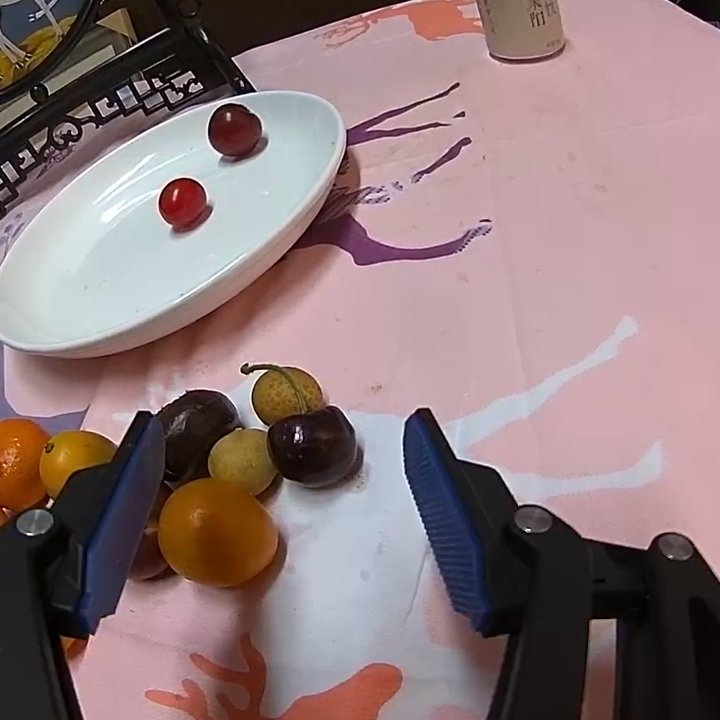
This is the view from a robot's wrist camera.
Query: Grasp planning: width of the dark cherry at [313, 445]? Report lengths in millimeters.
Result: 28
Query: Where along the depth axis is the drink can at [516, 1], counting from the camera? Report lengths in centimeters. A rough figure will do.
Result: 30
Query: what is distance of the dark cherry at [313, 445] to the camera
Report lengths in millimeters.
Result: 157
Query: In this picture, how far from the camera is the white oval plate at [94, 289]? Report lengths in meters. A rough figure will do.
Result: 0.31
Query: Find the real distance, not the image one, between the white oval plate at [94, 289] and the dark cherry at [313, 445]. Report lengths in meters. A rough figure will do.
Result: 0.21
